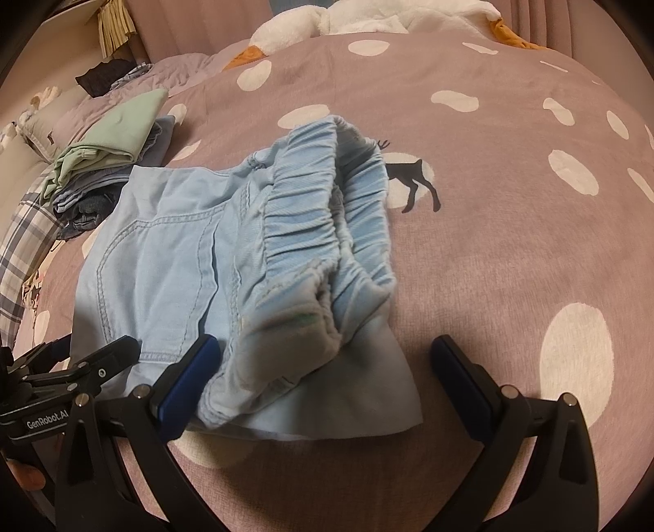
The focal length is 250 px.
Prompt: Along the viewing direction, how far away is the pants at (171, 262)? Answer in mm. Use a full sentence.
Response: Looking through the camera, the pants at (171, 262) is about 144mm away.

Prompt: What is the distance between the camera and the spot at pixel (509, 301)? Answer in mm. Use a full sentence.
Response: Measured from the camera, the spot at pixel (509, 301) is 99mm away.

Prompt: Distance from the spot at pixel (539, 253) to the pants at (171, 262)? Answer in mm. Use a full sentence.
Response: The real-world distance between the pants at (171, 262) and the spot at pixel (539, 253) is approximately 232mm.

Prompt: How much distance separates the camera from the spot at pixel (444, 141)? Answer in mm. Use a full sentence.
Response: Measured from the camera, the spot at pixel (444, 141) is 189mm away.

